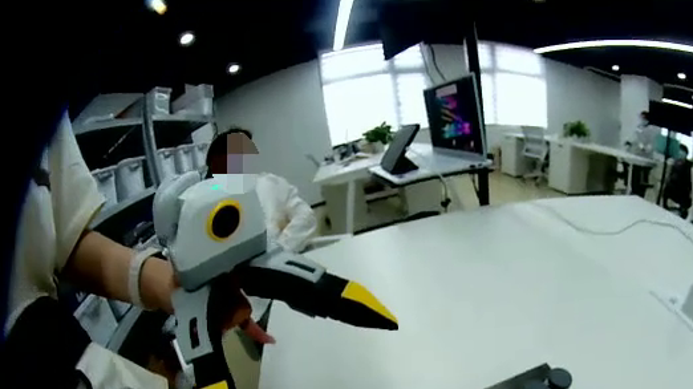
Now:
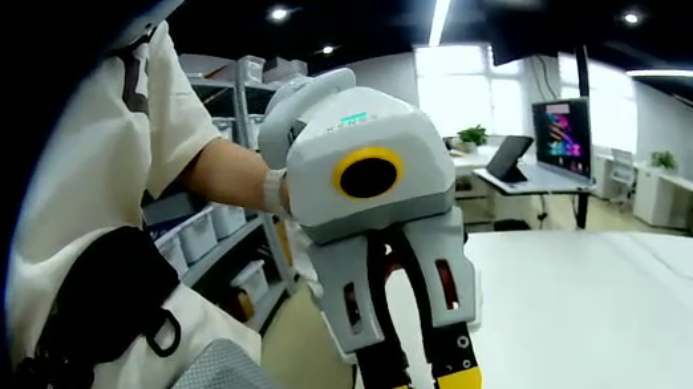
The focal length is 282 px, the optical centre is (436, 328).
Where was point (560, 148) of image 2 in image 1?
[452, 129]
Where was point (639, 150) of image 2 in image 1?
[550, 124]
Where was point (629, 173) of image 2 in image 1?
[541, 147]
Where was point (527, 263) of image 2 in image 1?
[420, 251]
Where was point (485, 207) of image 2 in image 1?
[397, 205]
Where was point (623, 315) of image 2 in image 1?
[525, 283]
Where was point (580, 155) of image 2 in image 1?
[471, 133]
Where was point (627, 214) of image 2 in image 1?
[543, 187]
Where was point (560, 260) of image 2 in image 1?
[456, 242]
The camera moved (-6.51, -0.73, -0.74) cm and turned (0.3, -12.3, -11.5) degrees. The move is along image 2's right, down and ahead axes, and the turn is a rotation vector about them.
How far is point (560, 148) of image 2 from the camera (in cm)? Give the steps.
Same point in image 1: (452, 129)
Lens distortion: too large to triangulate
Depth by eye ≈ 65.7 cm
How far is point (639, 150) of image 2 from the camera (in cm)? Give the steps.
Same point in image 1: (550, 124)
Lens distortion: too large to triangulate
Depth by eye ≈ 305.6 cm
